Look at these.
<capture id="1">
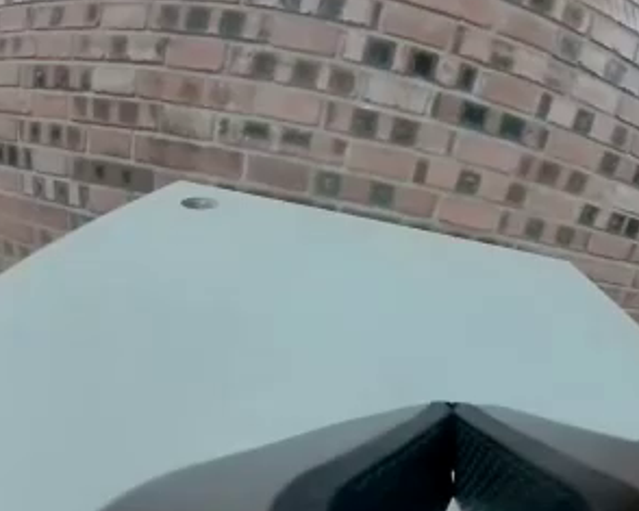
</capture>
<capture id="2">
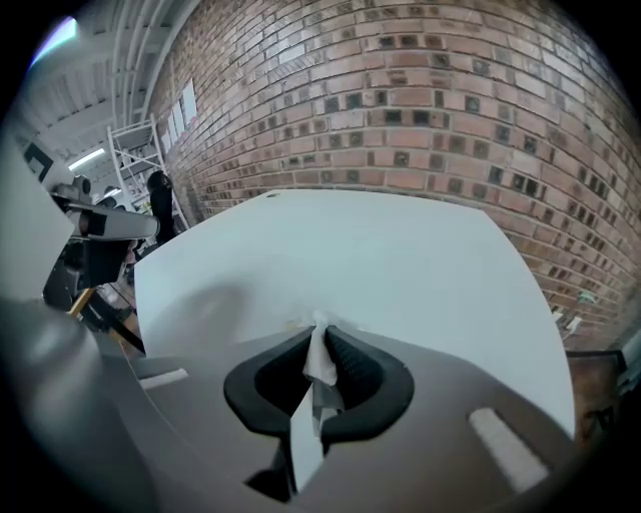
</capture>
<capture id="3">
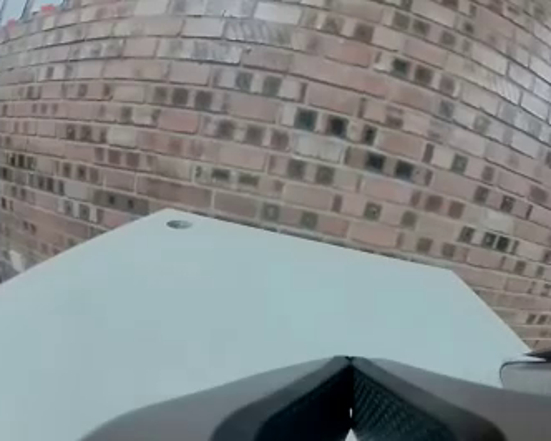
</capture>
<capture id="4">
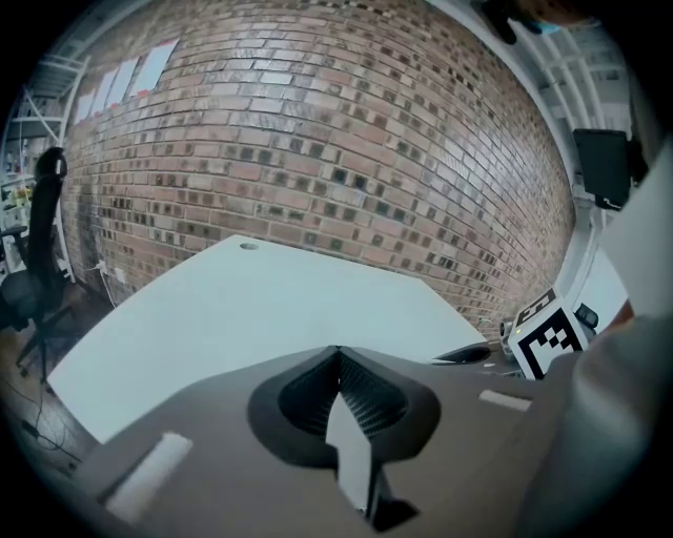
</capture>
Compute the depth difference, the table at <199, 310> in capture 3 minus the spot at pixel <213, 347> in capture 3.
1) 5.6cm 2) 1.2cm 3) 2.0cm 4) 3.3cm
1
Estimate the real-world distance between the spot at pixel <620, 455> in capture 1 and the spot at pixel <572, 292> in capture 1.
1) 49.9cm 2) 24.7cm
1
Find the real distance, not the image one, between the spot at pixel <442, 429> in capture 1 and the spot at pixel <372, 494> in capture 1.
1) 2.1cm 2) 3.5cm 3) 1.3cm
2
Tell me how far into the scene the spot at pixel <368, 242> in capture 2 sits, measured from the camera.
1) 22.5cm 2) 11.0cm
1
